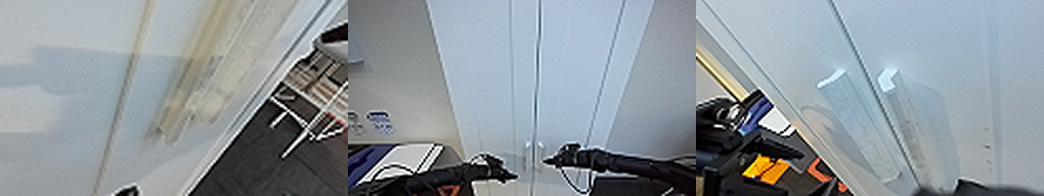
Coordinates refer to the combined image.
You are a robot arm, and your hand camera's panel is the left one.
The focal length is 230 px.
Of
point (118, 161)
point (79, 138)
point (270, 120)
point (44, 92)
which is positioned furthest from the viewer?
point (270, 120)

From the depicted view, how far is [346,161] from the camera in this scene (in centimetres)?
199.6

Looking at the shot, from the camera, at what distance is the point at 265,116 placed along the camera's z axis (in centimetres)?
213.2

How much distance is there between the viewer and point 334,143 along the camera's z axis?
2145 mm

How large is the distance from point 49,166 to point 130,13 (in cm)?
15.2

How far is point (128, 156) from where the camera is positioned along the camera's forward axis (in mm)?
293

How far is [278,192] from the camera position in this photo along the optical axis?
1477mm

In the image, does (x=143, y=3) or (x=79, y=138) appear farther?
(x=79, y=138)

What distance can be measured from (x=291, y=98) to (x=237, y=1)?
2.41 meters

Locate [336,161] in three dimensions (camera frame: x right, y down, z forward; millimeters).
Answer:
(1357, 532, 1946)

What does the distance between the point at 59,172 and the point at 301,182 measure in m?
1.80

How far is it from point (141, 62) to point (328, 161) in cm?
223.0

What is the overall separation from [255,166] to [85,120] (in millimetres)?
1599

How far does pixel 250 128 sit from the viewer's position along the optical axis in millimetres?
1900

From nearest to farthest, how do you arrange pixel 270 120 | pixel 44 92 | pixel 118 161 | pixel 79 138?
pixel 44 92 → pixel 79 138 → pixel 118 161 → pixel 270 120

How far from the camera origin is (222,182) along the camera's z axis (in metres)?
1.39

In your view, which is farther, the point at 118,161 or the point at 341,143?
the point at 341,143

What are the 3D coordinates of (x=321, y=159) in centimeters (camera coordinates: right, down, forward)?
(120.2, 49.9, 189.9)

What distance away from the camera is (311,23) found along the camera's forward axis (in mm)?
426

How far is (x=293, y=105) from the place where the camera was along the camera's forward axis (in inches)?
90.44

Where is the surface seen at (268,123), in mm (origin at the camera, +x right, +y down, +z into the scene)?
(829, 225, 2047)

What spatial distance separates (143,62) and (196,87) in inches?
2.40
